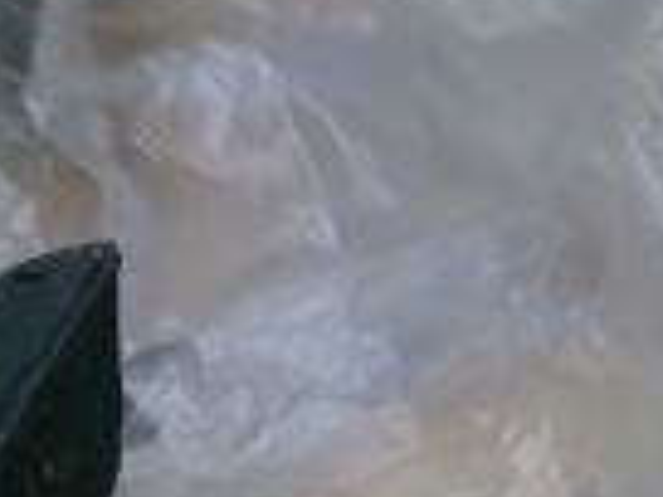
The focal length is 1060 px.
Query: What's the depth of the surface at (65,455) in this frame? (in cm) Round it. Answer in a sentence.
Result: The surface at (65,455) is at a depth of 8 cm.
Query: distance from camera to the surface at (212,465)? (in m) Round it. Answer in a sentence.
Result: Relative to the camera, the surface at (212,465) sits at a depth of 0.20 m.
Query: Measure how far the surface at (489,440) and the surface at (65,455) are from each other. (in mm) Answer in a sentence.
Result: The surface at (65,455) lies at a distance from the surface at (489,440) of about 132 mm.
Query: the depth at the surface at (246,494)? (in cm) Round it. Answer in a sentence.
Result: Relative to the camera, the surface at (246,494) sits at a depth of 20 cm.
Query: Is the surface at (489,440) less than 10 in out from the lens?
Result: yes
